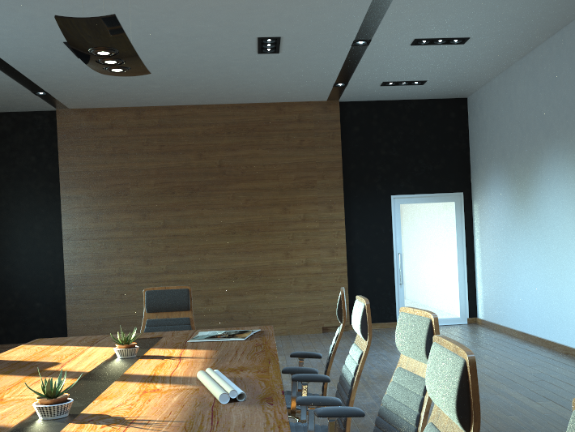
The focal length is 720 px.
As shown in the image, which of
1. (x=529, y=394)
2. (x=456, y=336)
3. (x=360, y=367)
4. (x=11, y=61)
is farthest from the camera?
(x=456, y=336)

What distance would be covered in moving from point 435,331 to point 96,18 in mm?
2301

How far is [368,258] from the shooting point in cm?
1159

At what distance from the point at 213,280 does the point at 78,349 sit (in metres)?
6.68

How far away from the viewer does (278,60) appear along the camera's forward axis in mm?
9000

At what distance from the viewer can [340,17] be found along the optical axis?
741cm

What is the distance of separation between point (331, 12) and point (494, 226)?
190 inches

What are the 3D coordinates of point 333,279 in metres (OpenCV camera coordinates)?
(0.74, 1.01, 11.45)

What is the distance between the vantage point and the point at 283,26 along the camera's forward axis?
7.64 metres

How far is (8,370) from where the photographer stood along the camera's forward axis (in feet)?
13.0

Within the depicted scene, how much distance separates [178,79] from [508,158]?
15.3ft

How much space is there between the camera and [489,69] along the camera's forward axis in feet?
32.4

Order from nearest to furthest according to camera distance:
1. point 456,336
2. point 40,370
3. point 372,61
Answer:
point 40,370 → point 372,61 → point 456,336

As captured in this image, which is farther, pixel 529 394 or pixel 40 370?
pixel 529 394

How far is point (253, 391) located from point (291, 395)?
1.27 meters

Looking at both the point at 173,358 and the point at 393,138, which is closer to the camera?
the point at 173,358

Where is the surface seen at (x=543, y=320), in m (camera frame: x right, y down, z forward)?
(3.22, 1.32, 8.86)

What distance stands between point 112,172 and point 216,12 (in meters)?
4.91

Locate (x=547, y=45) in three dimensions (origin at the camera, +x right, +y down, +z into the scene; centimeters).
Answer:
(309, -202, 849)

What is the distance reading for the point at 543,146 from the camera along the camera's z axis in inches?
342

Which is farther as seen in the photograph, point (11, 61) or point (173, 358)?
point (11, 61)

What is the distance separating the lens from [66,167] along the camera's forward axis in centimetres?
1137

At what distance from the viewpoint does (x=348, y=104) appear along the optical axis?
11695mm
